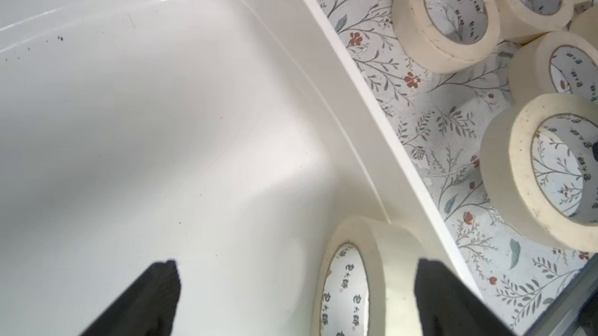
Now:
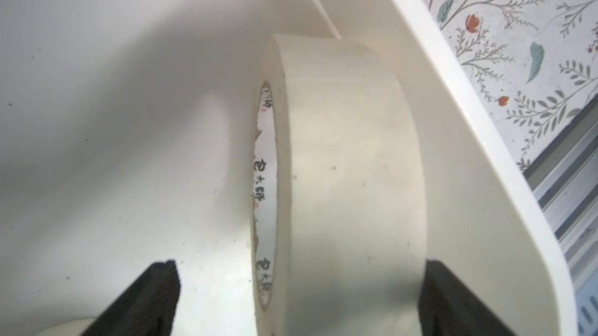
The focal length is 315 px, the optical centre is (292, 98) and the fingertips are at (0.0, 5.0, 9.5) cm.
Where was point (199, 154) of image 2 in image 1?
[282, 281]
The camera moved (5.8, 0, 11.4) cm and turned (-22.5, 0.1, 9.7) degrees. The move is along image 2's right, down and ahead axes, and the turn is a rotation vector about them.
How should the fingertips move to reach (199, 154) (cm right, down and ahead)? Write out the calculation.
Match in image 1: (282, 281)
Lens distortion: small
Without the rotation = (282, 281) rotated by (22.5, -0.1, -9.7) degrees = (300, 140)
Shift in x = 300 - 199 = 101 px
Pixels from centre = 300 - 292 = 8 px
Depth = (focal length × move right - pixels from centre × move ahead) / shift = (315 × 5.8 - 8 × 11.4) / 101 = (1827 - 91.2) / 101 = 1735.8 / 101 = 17.2 cm
Right of the camera ≈ -5.0 cm
Down from the camera ≈ 2.8 cm
From the fingertips = (right, down, depth) - fingertips = (-5.0, 2.8, 17.2) - (0.0, 5.0, 9.5) = (-5.0, -2.2, 7.7) cm
Between the fingers? no
